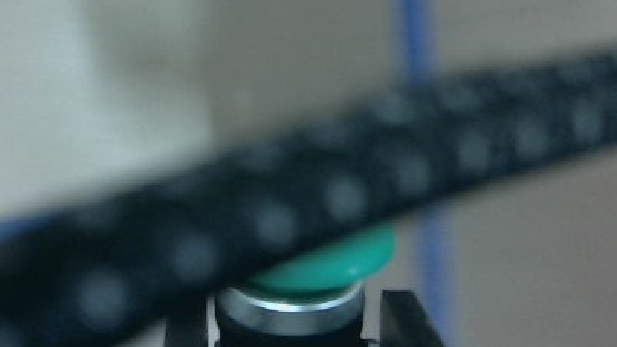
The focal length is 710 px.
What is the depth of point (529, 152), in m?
0.15
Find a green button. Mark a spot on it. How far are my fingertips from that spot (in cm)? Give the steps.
Where the fingertips would meet: pixel (292, 333), depth ≈ 16.0 cm
Green button: pixel (353, 259), depth ≈ 12.4 cm
Ahead = object depth − fingertip depth = 12.4 − 16.0 = -3.6 cm
Right of the fingertips ≈ 0.8 cm
Down from the fingertips ≈ -2.6 cm
Distance = √(ahead² + right² + down²) = √((-3.6)² + 0.8² + (-2.6)²) = 4.5 cm
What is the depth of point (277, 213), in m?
0.13
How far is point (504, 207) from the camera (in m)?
0.26
